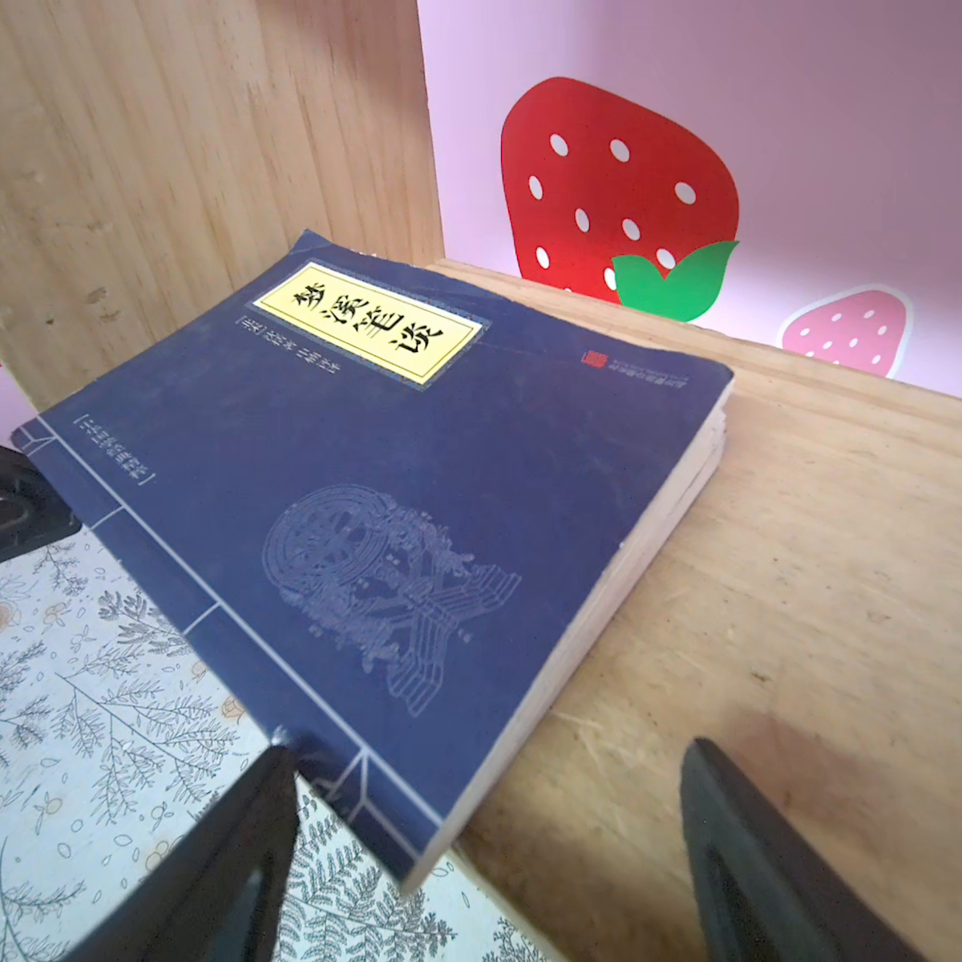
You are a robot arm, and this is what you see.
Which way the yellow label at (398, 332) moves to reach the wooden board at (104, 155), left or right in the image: left.
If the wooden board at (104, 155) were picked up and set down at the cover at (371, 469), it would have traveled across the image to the right.
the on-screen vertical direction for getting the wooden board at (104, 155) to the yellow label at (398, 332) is down
